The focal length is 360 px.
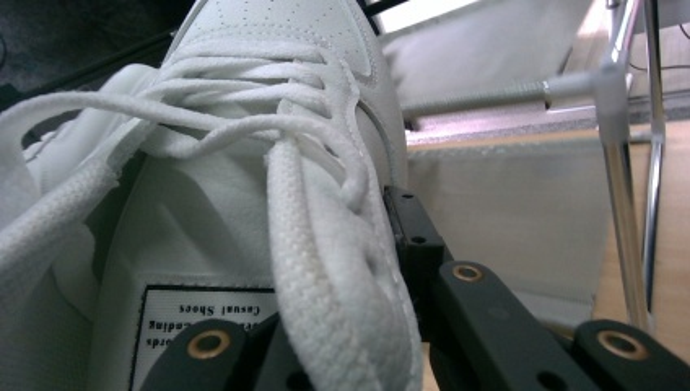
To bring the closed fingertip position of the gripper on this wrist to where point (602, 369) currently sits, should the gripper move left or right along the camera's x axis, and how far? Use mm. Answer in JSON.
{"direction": "right", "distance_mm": 30}

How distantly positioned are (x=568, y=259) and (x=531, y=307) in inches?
2.47

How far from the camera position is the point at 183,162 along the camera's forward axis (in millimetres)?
96

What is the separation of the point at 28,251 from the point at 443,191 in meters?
0.447

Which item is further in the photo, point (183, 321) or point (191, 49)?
point (191, 49)

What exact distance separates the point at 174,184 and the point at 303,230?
52mm

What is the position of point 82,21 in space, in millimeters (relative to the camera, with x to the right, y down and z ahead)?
(-856, -565, 1146)

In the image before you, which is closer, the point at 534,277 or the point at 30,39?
the point at 534,277

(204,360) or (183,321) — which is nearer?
(204,360)

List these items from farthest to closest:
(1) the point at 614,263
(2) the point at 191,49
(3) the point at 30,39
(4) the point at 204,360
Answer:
(3) the point at 30,39, (1) the point at 614,263, (2) the point at 191,49, (4) the point at 204,360

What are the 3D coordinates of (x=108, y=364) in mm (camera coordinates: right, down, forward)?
(-61, 44, 91)

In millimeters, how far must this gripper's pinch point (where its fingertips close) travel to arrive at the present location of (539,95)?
118

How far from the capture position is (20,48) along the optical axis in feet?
3.488

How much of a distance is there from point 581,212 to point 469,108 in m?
0.229

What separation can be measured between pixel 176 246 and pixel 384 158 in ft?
0.242

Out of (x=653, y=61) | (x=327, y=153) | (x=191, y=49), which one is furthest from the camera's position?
(x=653, y=61)

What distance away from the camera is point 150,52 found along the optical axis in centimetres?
122.6

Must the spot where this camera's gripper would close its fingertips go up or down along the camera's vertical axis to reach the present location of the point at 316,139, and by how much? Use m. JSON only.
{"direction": "up", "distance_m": 0.020}

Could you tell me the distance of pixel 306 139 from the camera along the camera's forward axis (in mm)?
83

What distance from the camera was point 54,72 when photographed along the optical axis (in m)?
1.124

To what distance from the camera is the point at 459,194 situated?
0.451 metres

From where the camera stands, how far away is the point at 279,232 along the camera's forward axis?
6.3 centimetres

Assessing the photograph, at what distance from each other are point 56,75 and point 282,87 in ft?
4.657

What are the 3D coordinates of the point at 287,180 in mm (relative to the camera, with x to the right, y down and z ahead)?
(-12, -3, 72)

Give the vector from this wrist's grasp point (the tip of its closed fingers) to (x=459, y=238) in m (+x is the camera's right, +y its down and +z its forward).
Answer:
(0.118, 0.041, 0.277)

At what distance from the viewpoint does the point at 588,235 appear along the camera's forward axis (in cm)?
32.3

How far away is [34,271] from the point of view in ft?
0.233
